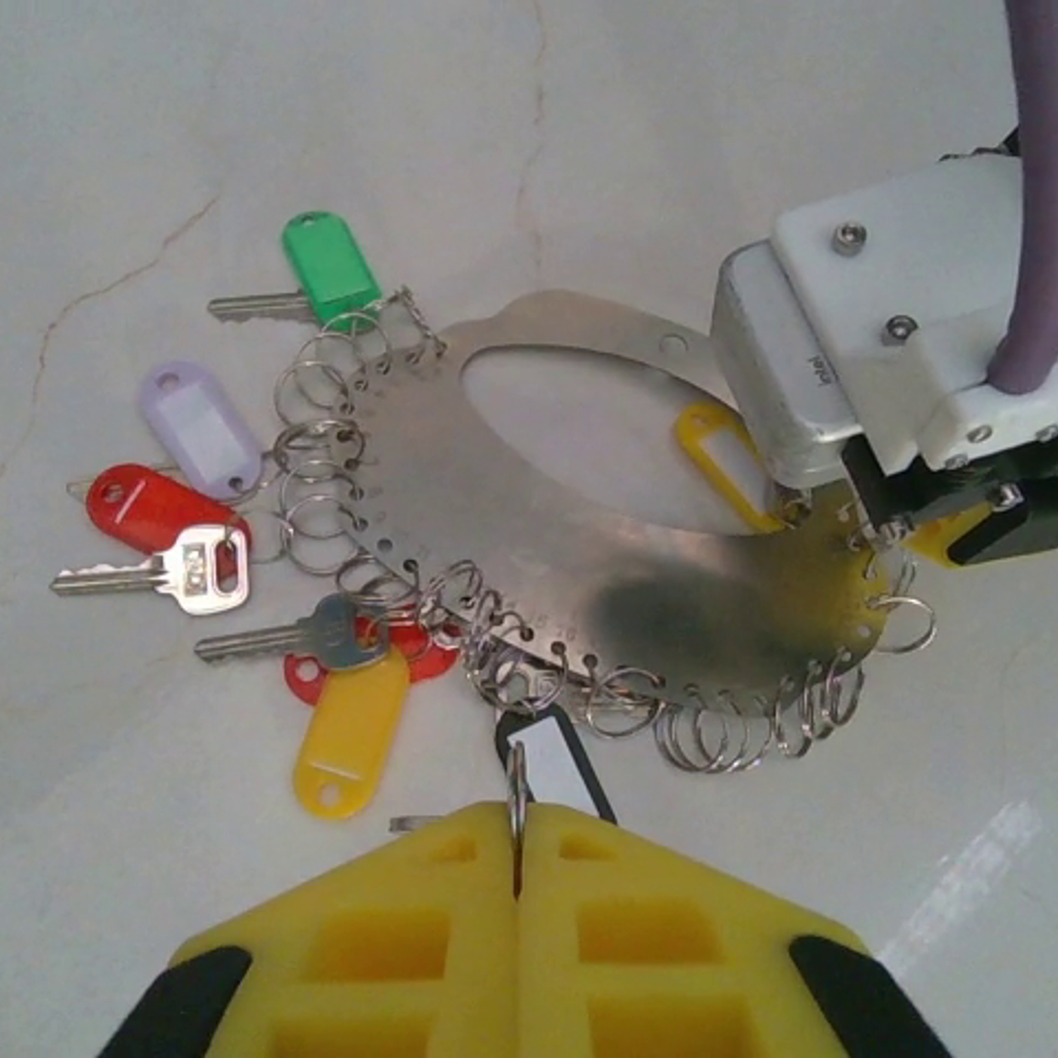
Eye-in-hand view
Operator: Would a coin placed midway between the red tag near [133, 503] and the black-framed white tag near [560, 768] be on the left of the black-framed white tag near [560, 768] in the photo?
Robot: yes
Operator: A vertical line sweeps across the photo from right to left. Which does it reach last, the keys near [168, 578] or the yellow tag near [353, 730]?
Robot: the keys
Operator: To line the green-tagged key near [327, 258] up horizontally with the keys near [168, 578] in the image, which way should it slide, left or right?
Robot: left
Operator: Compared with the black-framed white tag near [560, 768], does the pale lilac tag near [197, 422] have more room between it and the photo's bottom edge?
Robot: yes
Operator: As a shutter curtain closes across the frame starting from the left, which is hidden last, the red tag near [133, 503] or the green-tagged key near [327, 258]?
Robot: the green-tagged key
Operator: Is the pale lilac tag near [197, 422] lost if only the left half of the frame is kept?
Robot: no
